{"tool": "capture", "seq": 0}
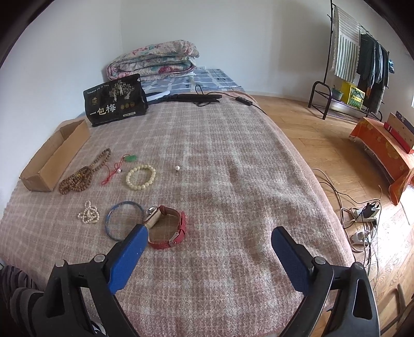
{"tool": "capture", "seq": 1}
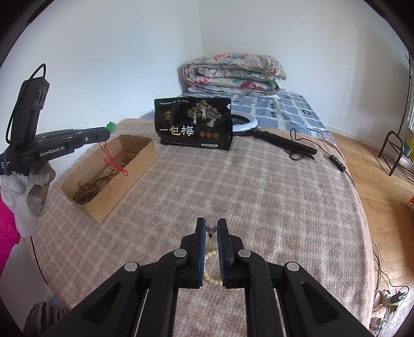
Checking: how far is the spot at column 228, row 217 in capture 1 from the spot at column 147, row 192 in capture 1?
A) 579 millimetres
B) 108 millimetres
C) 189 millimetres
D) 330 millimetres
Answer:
C
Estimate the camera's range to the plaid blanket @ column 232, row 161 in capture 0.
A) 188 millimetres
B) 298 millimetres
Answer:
B
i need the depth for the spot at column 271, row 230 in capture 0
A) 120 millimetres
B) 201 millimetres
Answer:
B
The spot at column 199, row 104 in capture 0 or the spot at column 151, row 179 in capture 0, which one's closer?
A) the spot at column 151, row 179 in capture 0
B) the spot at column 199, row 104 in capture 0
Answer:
A
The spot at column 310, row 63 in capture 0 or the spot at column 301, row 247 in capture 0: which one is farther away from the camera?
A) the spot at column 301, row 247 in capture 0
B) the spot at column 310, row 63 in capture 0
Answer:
B
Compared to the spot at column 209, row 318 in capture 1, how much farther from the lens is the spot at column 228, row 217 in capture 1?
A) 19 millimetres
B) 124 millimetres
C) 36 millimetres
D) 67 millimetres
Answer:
B
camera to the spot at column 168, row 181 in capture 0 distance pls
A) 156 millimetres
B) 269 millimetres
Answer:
B
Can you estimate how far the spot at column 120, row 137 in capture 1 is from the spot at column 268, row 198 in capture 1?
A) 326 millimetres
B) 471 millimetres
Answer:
B
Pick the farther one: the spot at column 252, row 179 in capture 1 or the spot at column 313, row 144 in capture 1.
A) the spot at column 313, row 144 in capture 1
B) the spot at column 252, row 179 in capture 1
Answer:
A
